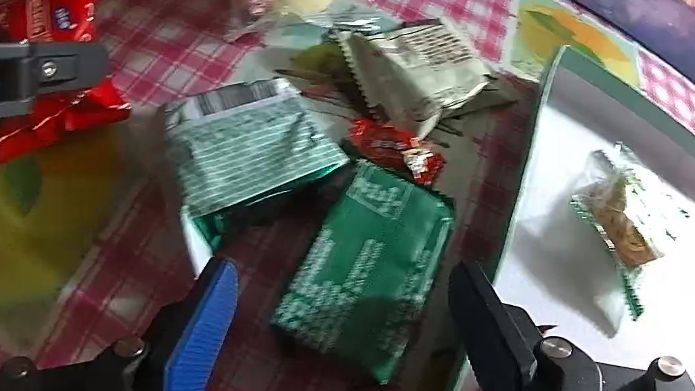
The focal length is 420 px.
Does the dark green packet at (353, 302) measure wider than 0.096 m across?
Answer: no
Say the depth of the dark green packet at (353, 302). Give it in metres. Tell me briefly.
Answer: Somewhere near 0.121 m.
